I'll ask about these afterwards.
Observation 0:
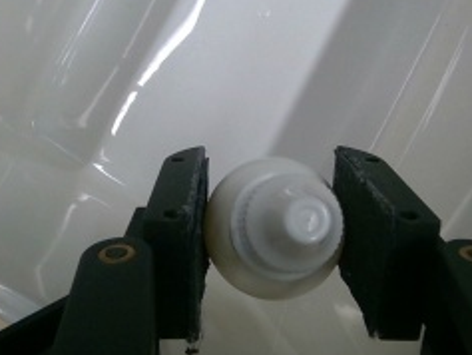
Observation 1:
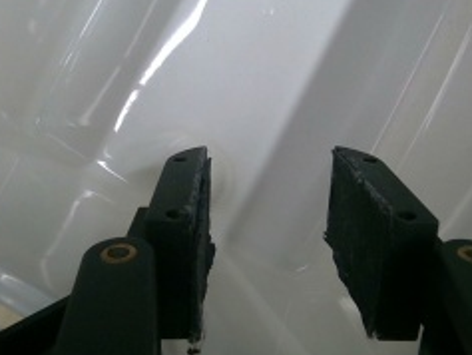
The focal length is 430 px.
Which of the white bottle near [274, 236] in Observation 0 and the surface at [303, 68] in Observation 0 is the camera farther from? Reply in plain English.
the surface at [303, 68] in Observation 0
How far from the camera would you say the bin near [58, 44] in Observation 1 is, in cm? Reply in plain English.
The bin near [58, 44] in Observation 1 sits about 20.5 cm away.
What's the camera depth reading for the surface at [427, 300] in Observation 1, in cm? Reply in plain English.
7.5 cm, roughly.
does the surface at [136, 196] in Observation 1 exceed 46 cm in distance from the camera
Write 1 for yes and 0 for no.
0
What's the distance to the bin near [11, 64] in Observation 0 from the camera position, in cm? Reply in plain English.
Estimated at 20.4 cm.
